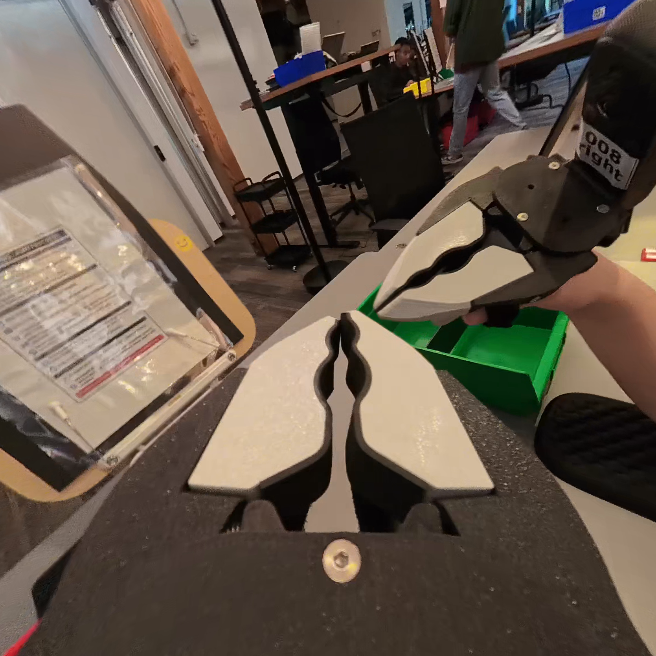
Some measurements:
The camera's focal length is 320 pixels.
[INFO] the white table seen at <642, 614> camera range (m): 0.24
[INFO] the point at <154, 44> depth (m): 2.41
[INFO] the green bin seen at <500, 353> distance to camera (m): 0.50
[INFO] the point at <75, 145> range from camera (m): 3.22
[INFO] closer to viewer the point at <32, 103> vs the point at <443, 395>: point at <443, 395>
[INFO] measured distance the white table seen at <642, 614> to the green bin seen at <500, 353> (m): 0.33
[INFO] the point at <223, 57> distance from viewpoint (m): 4.62
